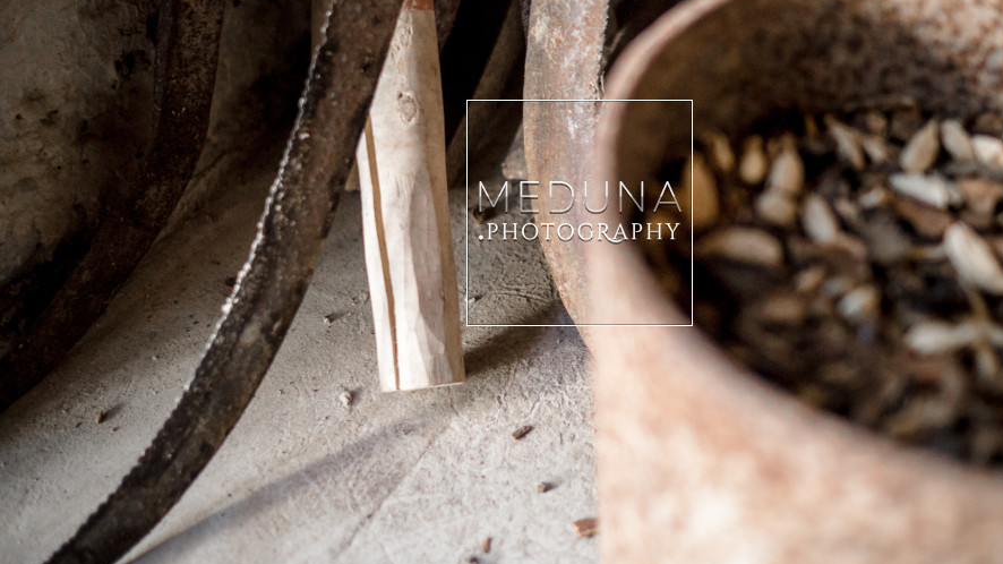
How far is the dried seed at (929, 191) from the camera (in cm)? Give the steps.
Opposite edges: (890, 175), (961, 201)
Real size ≈ 2.3 cm
Size in the image = √((961 − 890)² + (201 − 175)²) = 76 px
Focal length ≈ 1210 px
Distance from the camera = focal length × real size / size in the image = 1210 × 2.3 / 76 = 36.6 cm
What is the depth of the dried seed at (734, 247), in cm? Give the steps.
Opposite edges: (696, 245), (783, 259)
Real size ≈ 2.6 cm
Size in the image = √((783 − 696)² + (259 − 245)²) = 88 px
Distance from the camera = focal length × real size / size in the image = 1210 × 2.6 / 88 = 35.8 cm
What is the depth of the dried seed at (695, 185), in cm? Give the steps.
Opposite edges: (685, 161), (714, 221)
Real size ≈ 2.0 cm
Size in the image = √((714 − 685)² + (221 − 161)²) = 67 px
Distance from the camera = focal length × real size / size in the image = 1210 × 2.0 / 67 = 36.1 cm
